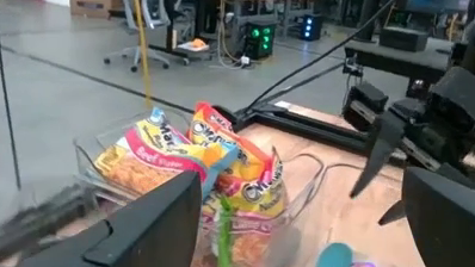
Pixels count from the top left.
1. Which side of the ramen packet at pixel column 153, row 153 would you tap to send it away from the middle of the picture, left or right?
1) right
2) left
1
2. If this photo were flipped top-to-bottom, which side of the teal spoon at pixel column 335, row 258 would the ramen packet at pixel column 153, row 153 be on: right or left?
1) right
2) left
2
